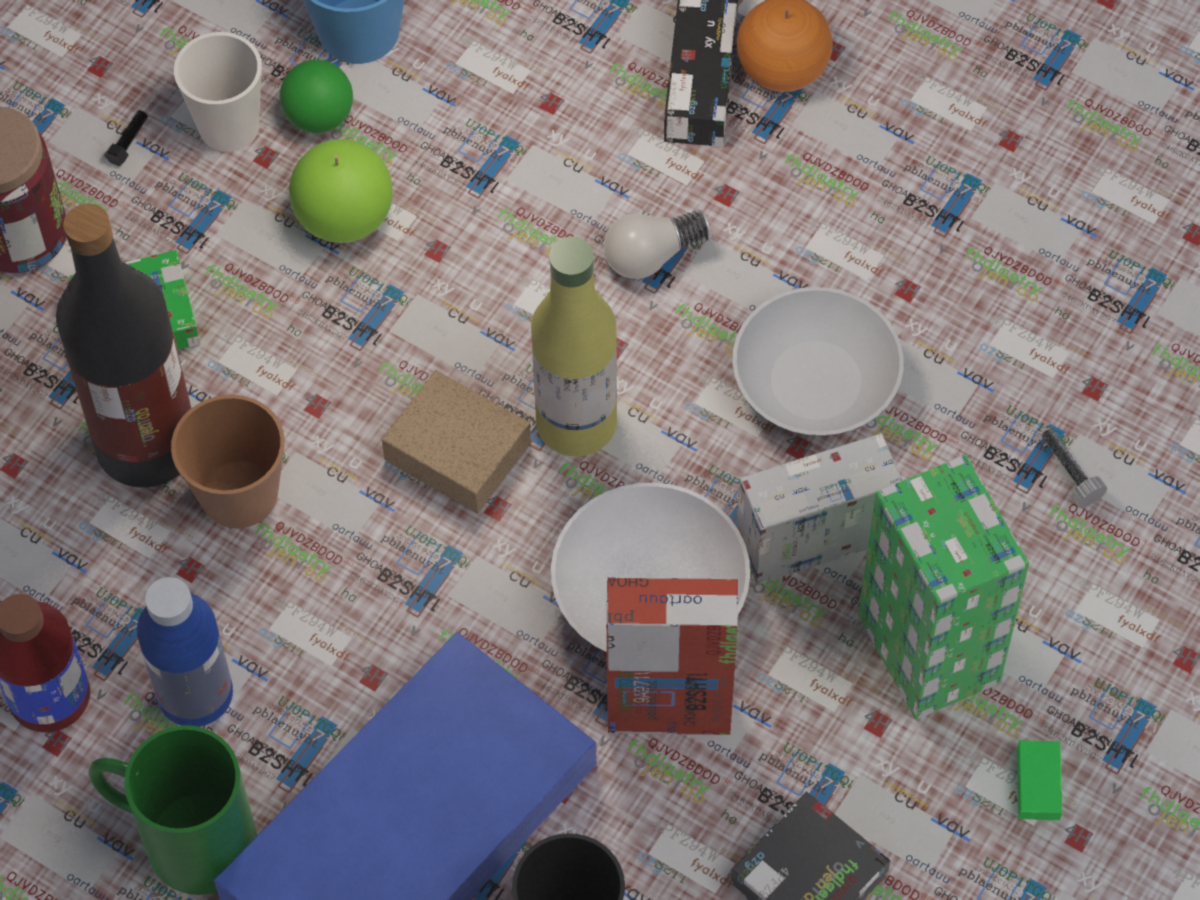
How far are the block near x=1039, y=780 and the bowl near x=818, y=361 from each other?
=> 0.37 m
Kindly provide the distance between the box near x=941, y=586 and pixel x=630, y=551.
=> 0.30 m
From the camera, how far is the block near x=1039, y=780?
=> 2.25 m
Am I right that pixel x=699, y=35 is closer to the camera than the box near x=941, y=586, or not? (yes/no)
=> no
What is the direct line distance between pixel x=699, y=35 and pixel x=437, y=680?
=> 0.58 m
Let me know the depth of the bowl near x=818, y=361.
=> 2.42 m
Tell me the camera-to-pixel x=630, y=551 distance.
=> 2.35 m
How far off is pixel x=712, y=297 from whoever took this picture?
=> 2.45 m
